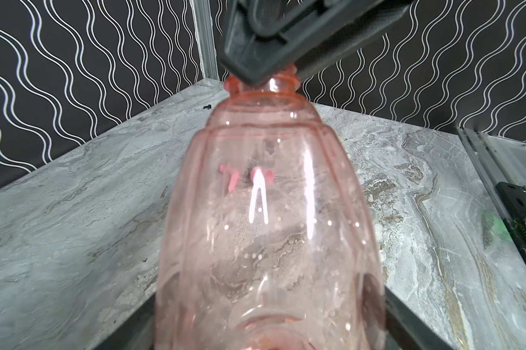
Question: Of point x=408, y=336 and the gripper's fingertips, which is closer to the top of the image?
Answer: the gripper's fingertips

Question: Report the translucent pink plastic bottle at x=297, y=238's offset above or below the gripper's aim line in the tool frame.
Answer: 0.039 m up

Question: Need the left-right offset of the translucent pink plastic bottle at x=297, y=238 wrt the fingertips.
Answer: 0.007 m to the right

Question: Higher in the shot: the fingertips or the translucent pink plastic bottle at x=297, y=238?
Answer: the translucent pink plastic bottle at x=297, y=238

